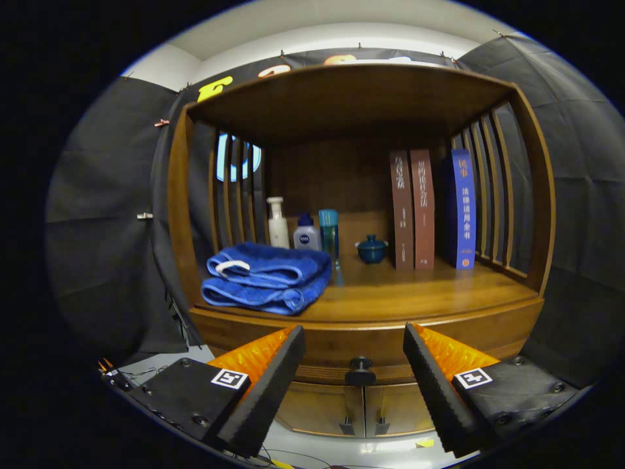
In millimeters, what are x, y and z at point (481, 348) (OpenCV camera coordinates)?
(255, 211, 209)

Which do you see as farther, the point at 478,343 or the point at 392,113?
the point at 392,113

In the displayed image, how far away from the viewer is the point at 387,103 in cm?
35.7

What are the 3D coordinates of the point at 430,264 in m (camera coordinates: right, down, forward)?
(0.254, 0.075, 0.407)

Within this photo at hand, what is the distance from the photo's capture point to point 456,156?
343 mm

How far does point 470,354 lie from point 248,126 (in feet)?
1.988

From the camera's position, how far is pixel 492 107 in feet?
0.813

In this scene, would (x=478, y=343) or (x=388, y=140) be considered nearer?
(x=478, y=343)

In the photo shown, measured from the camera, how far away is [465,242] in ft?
1.224

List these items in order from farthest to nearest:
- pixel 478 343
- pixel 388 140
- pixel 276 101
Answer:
pixel 388 140
pixel 276 101
pixel 478 343

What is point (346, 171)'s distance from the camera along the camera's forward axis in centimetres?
57.8

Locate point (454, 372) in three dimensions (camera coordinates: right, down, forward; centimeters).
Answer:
(6.4, 7.8, 6.5)

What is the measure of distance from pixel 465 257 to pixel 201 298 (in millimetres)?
550

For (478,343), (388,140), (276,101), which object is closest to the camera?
(478,343)

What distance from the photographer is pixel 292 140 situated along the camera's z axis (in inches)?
23.45

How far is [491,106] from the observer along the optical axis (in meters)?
0.246

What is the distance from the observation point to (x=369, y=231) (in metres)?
0.595

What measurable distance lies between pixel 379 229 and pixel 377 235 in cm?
2.0

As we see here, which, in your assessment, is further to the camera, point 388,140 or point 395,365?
point 388,140

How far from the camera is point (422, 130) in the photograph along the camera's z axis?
48.2cm

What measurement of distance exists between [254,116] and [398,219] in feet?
1.386

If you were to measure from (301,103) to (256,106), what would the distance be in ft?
0.315

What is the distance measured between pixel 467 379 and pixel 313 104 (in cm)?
51.2
